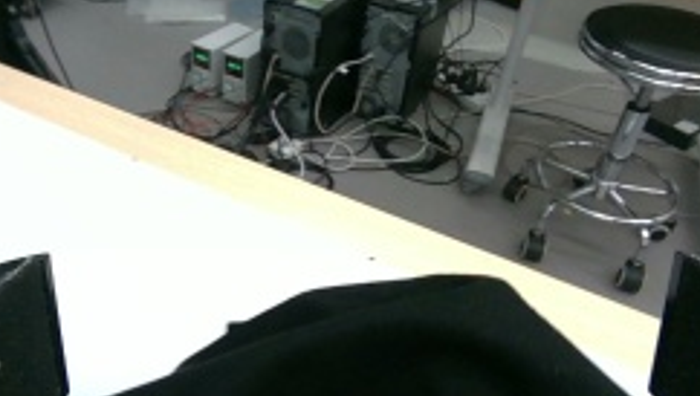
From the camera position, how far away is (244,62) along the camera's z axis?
176.9 cm

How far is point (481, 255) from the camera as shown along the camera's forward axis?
1.474ft

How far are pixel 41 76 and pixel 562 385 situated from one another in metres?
1.526

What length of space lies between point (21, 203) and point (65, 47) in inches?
74.02

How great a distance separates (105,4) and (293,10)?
3.886 ft

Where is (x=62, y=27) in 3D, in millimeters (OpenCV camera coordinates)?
(-1022, -607, 2183)

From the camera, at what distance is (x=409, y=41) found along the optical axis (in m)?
1.692

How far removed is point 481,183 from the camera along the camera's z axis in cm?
163.1

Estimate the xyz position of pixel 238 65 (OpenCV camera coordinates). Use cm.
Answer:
(-31.7, -37.3, 177.9)

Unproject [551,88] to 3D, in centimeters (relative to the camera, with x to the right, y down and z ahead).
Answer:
(66.2, -36.2, 219.6)

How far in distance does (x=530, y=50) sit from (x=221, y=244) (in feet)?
7.320

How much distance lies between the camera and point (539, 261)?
4.768 ft

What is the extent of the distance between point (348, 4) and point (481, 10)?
122.8cm

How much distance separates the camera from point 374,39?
67.98 inches

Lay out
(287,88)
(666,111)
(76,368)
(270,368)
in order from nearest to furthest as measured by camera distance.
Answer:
1. (270,368)
2. (76,368)
3. (287,88)
4. (666,111)

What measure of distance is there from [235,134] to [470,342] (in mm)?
1591

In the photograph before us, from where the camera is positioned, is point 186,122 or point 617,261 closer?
point 617,261

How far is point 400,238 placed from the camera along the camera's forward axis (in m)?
0.453

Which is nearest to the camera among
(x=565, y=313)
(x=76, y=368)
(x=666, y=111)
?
(x=76, y=368)

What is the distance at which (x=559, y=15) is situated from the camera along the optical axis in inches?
69.34

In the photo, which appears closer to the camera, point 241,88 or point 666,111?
point 241,88

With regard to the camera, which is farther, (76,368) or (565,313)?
(565,313)

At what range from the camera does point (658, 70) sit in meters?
1.182
